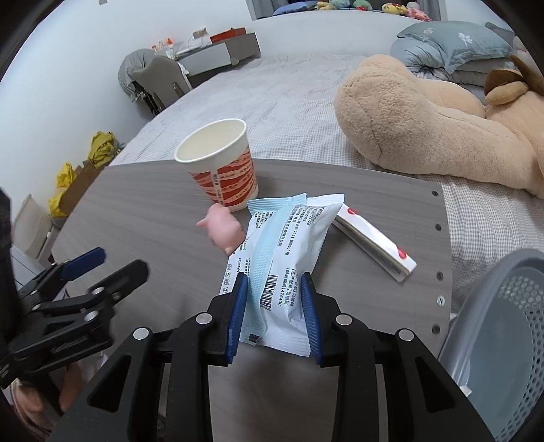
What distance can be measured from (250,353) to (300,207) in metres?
0.11

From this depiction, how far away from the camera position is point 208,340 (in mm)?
68

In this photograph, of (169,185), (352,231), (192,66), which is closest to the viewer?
(352,231)

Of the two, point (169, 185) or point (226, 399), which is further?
point (169, 185)

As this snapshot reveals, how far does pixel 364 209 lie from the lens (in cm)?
18.6

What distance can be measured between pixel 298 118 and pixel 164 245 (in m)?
0.48

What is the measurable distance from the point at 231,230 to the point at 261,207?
0.108ft

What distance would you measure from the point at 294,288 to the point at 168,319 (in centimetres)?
13.6

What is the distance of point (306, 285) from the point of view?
0.10 meters

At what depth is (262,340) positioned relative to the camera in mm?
111

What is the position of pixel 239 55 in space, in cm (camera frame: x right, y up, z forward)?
(-23.9, 124.1, 105.9)

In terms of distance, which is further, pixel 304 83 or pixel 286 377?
pixel 304 83

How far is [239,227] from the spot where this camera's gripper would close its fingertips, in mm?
66

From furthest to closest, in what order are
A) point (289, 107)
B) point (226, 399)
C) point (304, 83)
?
point (304, 83) > point (289, 107) > point (226, 399)

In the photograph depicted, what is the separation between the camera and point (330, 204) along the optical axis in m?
0.14

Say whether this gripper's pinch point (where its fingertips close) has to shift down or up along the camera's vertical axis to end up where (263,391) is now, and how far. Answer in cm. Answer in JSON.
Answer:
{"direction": "down", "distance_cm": 7.9}

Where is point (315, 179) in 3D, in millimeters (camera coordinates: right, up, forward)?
(46, 58, 222)

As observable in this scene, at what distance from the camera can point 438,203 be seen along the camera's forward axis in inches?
6.63

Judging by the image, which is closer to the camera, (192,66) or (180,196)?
(180,196)

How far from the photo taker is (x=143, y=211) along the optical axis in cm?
26.9

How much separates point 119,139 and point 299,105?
1.63 meters

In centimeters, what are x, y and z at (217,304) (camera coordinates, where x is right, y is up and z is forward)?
(-2.5, -3.3, 8.8)

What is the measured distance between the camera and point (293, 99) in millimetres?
595

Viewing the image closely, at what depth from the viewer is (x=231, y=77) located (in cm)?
99.3

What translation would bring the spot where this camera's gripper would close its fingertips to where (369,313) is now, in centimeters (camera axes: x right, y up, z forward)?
(7.0, -2.4, 0.7)

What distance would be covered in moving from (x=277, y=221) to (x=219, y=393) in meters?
0.14

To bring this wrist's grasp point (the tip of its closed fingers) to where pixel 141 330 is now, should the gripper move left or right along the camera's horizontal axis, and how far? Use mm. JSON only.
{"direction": "left", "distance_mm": 52}
